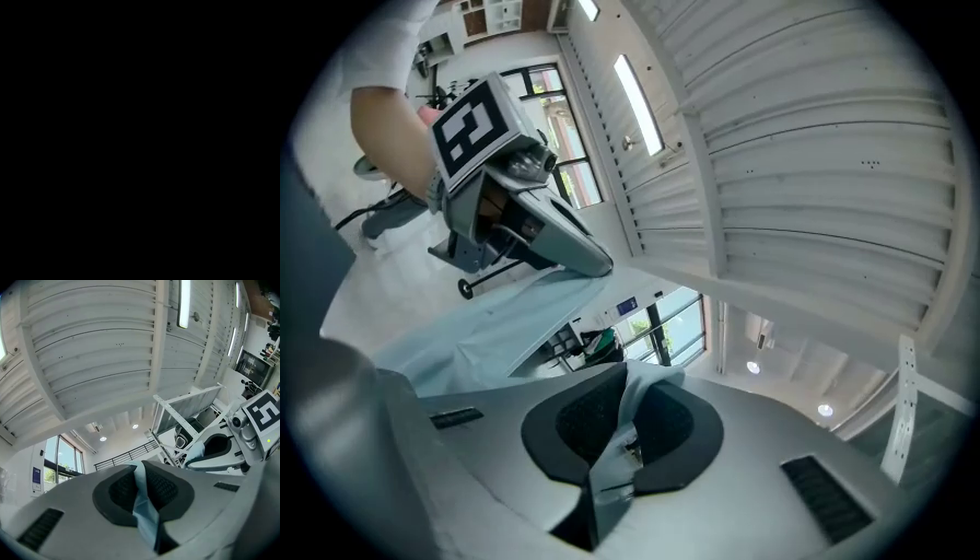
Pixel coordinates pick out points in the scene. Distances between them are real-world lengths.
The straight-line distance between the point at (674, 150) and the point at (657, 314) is twelve feet.
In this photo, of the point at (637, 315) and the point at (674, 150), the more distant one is the point at (637, 315).
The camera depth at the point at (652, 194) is seven feet.
